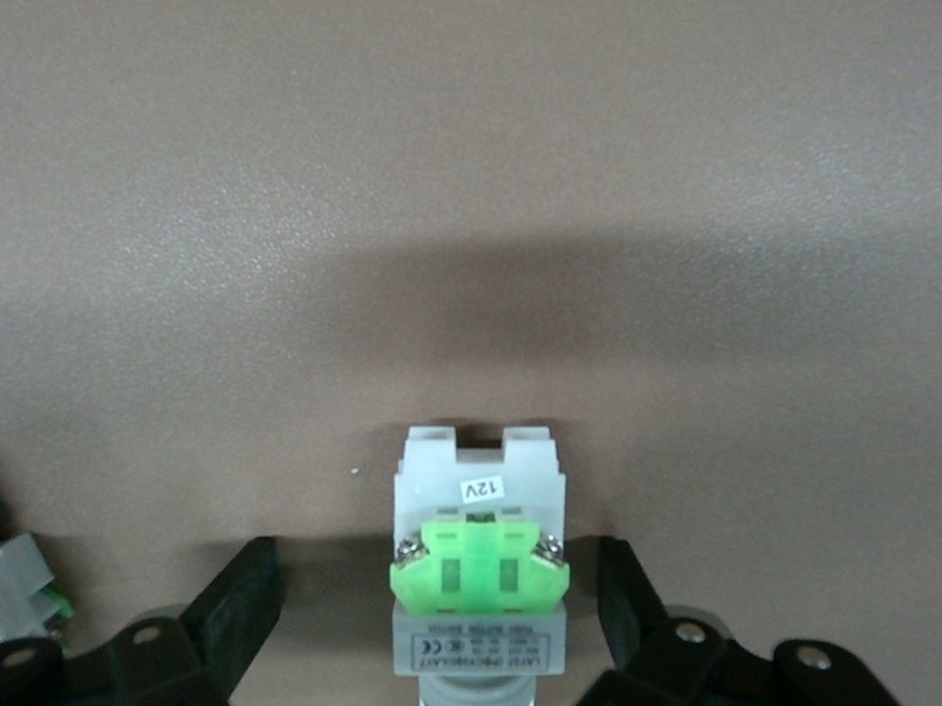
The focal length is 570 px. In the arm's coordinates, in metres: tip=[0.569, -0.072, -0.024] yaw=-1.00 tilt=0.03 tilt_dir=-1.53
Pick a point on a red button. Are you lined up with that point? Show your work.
Red button: pixel (479, 565)
Going straight down, the gripper lands at: (439, 574)
Error right in the image ~ 0.010 m
Error up in the image ~ 0.023 m
Image right, in the arm's axes = (cos(yaw), sin(yaw)) = (cos(-1.00), sin(-1.00)) = (0.540, -0.841)
Image up, in the arm's axes = (-sin(yaw), cos(yaw)) = (0.841, 0.540)
Move = error right * image right + error up * image up = 0.010 * (0.540, -0.841) + 0.023 * (0.841, 0.540) = (0.025, 0.004) m
Goal = tip + move = (0.569, -0.072) + (0.025, 0.004) = (0.594, -0.068) m
Distance to move = sqrt(0.025**2 + 0.004**2) = 0.025 m
Lined up (within 0.02 m)? 0.025 >= 0.02, so no
